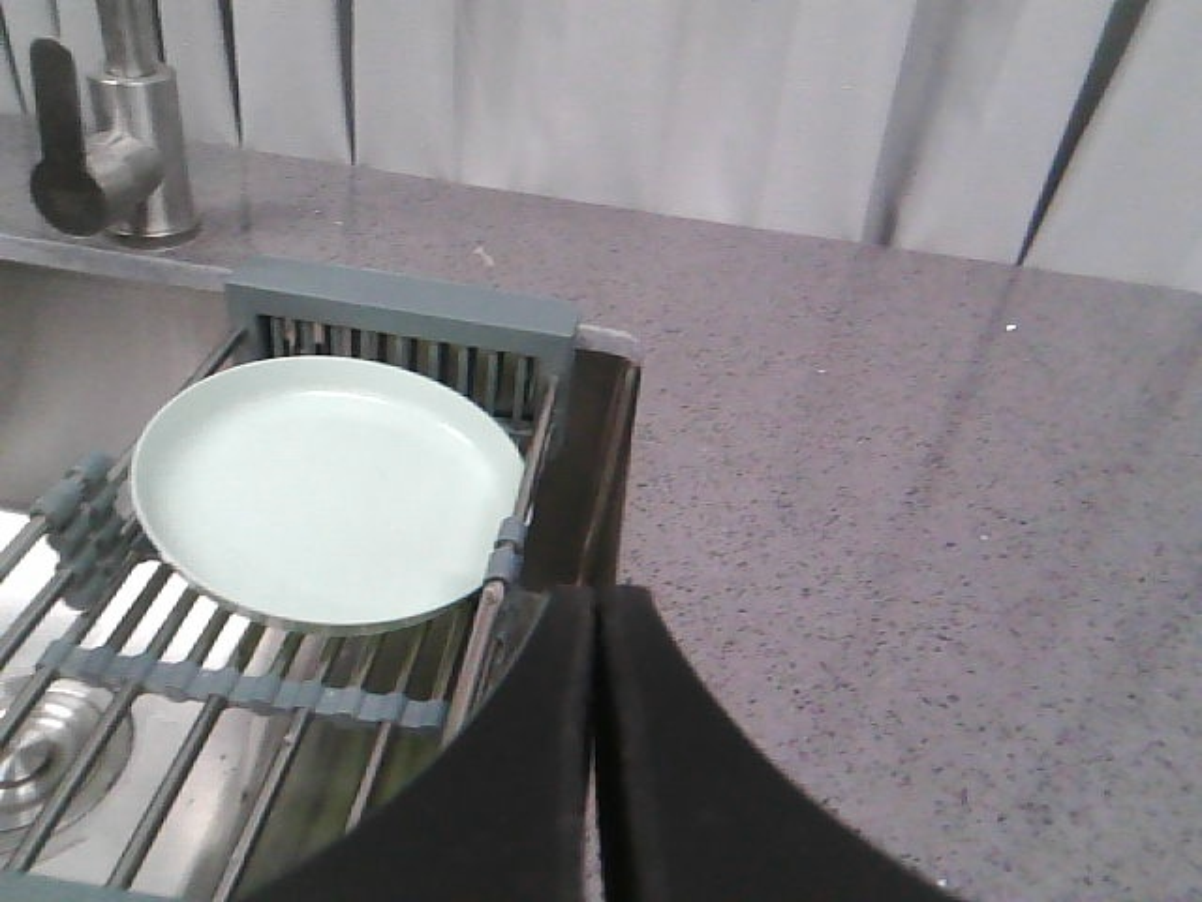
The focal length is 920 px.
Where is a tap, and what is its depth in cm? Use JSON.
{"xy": [119, 179], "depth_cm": 47.4}
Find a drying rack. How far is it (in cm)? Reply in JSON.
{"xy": [502, 348], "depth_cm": 50.9}
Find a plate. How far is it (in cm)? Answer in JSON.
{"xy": [323, 493], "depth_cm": 45.2}
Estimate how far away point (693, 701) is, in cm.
8.7
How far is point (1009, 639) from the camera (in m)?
0.354
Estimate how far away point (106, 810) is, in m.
0.413
